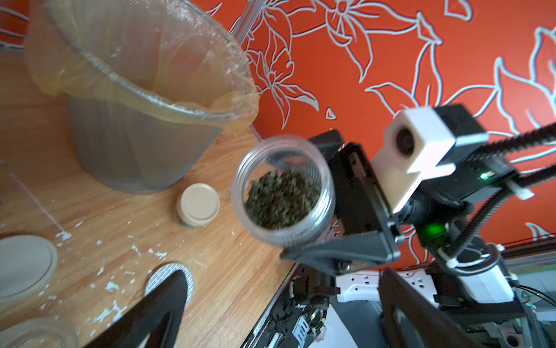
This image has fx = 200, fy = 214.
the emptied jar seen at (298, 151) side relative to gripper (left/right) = right
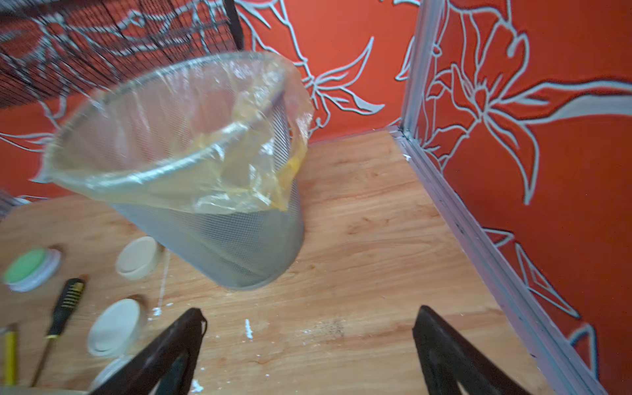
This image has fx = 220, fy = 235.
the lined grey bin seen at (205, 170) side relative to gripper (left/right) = left
